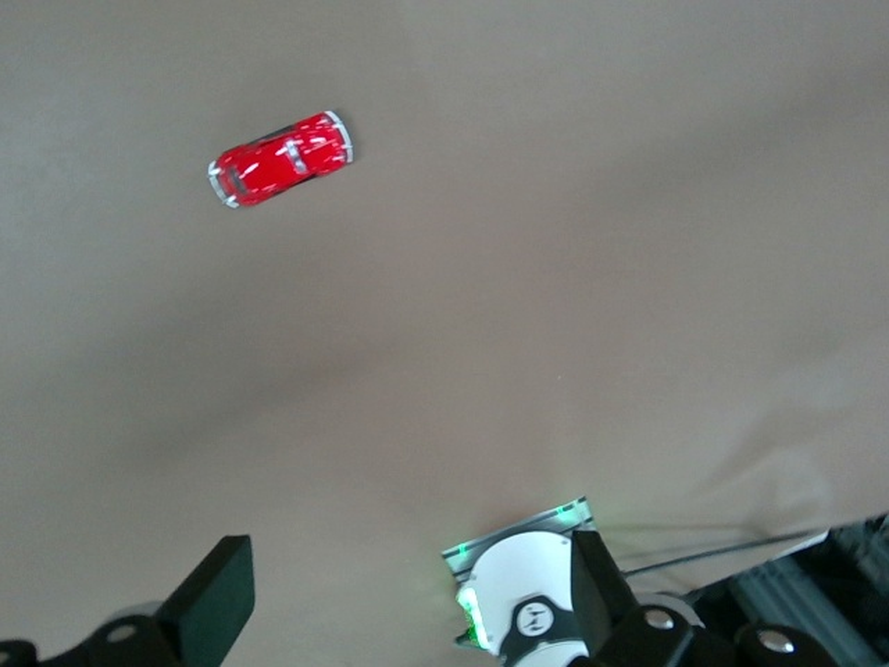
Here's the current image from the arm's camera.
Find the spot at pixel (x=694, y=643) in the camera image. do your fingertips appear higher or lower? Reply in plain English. The fingertips are higher in the camera image.
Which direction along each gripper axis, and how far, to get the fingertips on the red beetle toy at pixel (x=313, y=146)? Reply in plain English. 10 centimeters left, 19 centimeters up and 29 centimeters forward in the gripper frame.
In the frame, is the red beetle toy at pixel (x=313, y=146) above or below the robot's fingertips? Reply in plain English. In the frame, the red beetle toy at pixel (x=313, y=146) is above the robot's fingertips.
